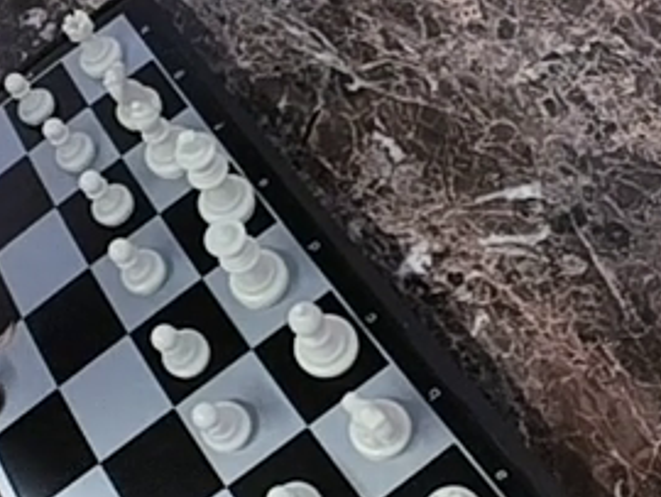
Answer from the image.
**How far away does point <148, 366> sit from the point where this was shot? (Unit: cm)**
~27 cm

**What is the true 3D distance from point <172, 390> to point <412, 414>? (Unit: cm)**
~8 cm

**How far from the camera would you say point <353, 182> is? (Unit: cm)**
~30 cm

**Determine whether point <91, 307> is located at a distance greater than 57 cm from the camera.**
No

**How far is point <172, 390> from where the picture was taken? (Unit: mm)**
~266 mm

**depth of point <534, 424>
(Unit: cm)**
~25 cm

